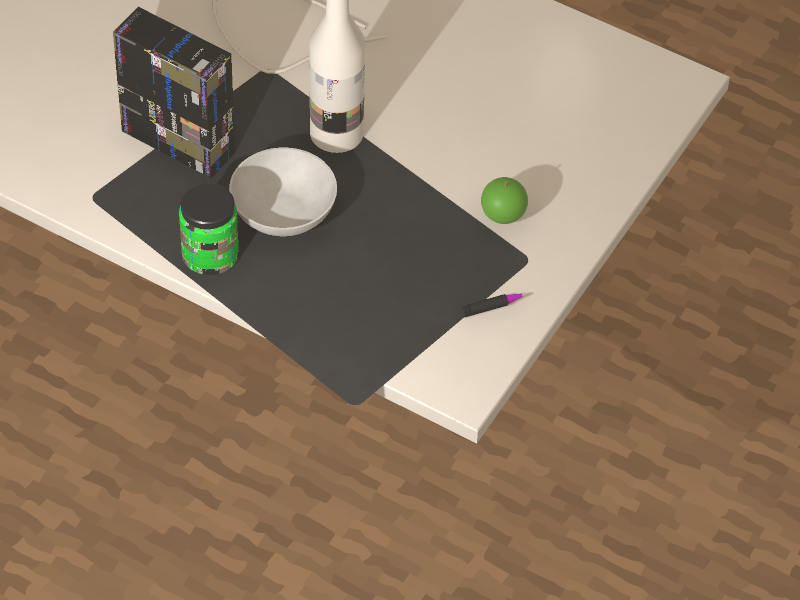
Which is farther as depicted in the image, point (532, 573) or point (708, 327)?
point (708, 327)

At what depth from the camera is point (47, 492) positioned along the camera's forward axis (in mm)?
4393

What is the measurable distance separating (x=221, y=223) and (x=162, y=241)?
5.73 inches

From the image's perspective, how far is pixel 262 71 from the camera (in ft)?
12.287

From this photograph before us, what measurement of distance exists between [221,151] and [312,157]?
13.0 cm

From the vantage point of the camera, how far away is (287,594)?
14.044 feet

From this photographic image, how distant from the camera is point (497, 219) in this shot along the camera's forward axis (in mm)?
3555

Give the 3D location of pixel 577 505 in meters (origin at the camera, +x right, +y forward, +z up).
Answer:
(0.301, 4.402, -0.349)

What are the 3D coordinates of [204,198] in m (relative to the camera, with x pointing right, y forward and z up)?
(-0.260, 3.453, 0.135)

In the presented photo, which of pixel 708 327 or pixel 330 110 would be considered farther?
pixel 708 327

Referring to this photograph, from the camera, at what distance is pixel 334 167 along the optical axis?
11.939 ft

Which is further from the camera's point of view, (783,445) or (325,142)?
(783,445)

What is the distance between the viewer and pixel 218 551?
170.43 inches

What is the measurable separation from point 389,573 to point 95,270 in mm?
828

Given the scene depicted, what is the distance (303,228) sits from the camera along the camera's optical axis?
351.2cm

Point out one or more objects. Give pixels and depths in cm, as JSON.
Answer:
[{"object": "box", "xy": [175, 91], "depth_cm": 352.2}, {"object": "bowl", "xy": [283, 191], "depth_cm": 360.4}]

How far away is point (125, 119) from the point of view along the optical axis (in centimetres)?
364.3

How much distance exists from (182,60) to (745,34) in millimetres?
1890
